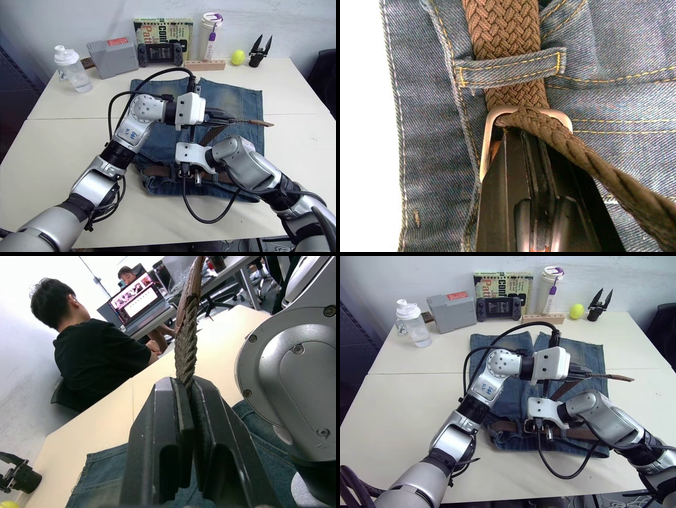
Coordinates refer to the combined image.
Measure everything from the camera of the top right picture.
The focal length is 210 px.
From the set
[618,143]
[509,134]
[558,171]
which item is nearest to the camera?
[558,171]

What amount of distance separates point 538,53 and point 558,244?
7.2cm

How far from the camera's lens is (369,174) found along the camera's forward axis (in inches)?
3.85

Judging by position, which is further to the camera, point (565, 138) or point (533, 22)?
point (533, 22)

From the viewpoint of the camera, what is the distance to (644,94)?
0.347ft

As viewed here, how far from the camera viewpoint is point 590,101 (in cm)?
10.3

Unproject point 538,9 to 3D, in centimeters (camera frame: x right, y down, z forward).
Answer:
(1.4, -5.4, 9.6)

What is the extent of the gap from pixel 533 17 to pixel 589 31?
0.030 metres

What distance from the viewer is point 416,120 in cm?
9.8

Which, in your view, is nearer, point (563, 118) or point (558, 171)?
point (558, 171)

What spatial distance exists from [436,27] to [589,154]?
0.264 ft

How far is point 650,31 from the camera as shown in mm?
108

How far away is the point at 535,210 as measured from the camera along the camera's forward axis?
0.058 metres

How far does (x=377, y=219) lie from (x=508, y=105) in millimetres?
81

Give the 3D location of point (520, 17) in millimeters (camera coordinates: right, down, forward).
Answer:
(5, -46, 88)

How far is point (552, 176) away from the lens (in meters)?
0.059

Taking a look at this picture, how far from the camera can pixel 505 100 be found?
9.4 cm
